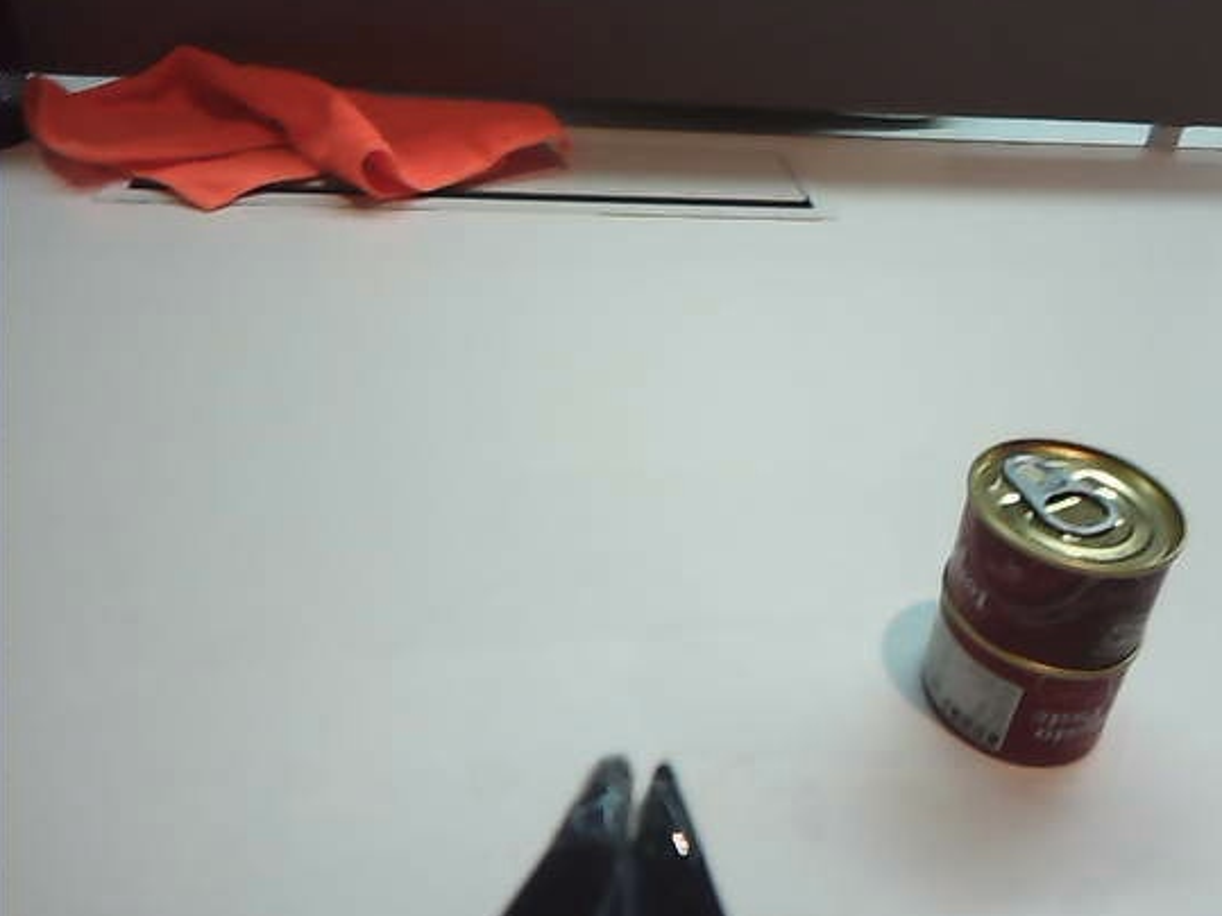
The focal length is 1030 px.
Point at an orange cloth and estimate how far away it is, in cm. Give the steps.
Position in the image: (207, 125)
Edges: (25, 99), (479, 174)
Apparent size = √((479 - 25)² + (174 - 99)²) = 460 px
Real size ≈ 25.2 cm
Distance from the camera = focal length × real size / apparent size = 1030 × 25.2 / 460 = 56.4 cm
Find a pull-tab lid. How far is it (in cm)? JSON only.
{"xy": [1084, 511], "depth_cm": 25.2}
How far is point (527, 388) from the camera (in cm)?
41.6
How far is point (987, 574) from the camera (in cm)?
25.7
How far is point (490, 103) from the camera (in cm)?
65.4
